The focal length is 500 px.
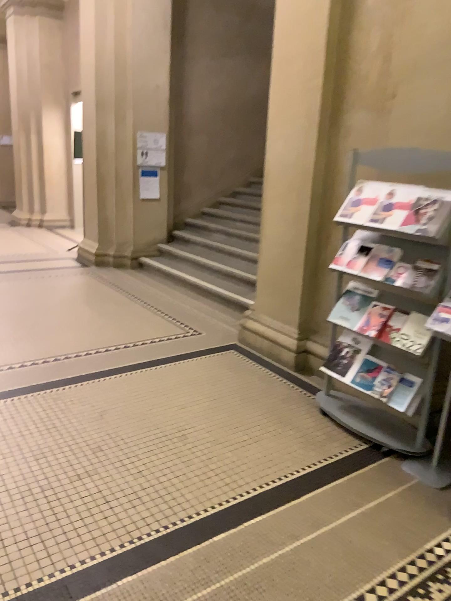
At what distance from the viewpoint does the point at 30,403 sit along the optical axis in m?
3.03

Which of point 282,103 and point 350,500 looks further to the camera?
point 282,103

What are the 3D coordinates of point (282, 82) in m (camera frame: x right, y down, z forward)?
(0.41, -1.53, 3.61)

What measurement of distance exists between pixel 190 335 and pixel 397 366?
6.50 ft

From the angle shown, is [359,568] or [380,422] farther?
[380,422]

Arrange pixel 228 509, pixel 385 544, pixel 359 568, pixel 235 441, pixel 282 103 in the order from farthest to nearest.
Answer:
pixel 282 103 → pixel 235 441 → pixel 228 509 → pixel 385 544 → pixel 359 568

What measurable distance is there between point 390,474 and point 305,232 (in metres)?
1.76

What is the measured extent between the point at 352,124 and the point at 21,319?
3207 millimetres

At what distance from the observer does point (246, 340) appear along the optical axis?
4.19m

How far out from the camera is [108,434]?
275cm

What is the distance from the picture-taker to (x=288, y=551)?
1.99m

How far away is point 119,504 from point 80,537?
0.78 feet

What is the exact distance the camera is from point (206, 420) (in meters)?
2.97

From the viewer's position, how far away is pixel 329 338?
341 cm

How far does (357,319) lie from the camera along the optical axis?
287 cm

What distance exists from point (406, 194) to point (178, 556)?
201cm

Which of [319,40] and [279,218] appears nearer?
[319,40]

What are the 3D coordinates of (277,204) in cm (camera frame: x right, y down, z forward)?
(40, -68, 381)

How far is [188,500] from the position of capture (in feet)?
7.41

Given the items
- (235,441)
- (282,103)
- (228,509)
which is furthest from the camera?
(282,103)

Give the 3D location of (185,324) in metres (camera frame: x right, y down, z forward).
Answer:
(-0.36, 0.28, 4.60)

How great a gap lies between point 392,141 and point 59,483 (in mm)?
2590

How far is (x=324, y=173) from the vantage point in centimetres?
348
